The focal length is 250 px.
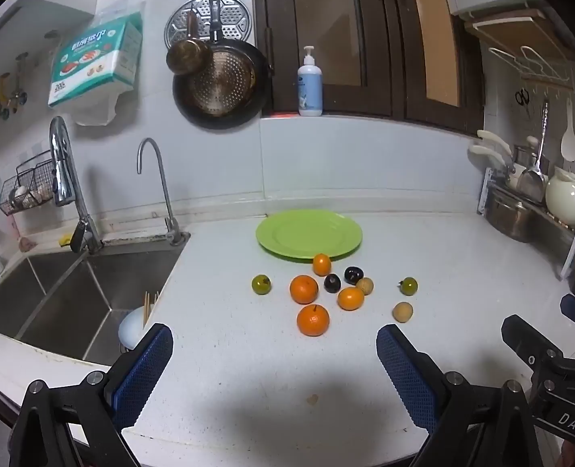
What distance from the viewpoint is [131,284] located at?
0.55 meters

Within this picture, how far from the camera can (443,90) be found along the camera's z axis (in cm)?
56.6

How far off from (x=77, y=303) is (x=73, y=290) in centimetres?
3.5

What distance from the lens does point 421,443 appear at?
14.3cm

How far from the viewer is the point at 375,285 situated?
1.204 ft

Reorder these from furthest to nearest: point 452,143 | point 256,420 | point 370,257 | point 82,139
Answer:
point 452,143, point 82,139, point 370,257, point 256,420

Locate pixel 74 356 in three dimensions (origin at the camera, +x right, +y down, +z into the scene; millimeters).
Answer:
(-528, 291, 383)

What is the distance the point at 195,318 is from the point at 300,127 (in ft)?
1.52

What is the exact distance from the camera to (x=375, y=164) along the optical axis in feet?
1.95

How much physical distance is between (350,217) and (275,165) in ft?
0.73

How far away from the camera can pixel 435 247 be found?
0.47 m

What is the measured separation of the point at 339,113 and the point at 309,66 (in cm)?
15.5

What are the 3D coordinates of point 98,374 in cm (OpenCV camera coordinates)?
(-6.5, 4.7, 5.6)

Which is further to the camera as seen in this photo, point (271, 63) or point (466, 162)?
point (466, 162)

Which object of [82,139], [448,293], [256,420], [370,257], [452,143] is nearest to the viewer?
[256,420]

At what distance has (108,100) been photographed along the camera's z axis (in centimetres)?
39.6

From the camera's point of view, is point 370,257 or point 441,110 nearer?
point 370,257

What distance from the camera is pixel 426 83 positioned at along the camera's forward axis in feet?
1.80

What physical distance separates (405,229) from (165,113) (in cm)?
63.8

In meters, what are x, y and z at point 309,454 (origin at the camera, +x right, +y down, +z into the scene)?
(0.023, 0.192, 0.152)

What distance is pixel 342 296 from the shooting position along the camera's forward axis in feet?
1.04

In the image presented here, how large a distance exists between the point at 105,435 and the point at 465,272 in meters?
0.53

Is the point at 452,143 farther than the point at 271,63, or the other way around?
the point at 452,143
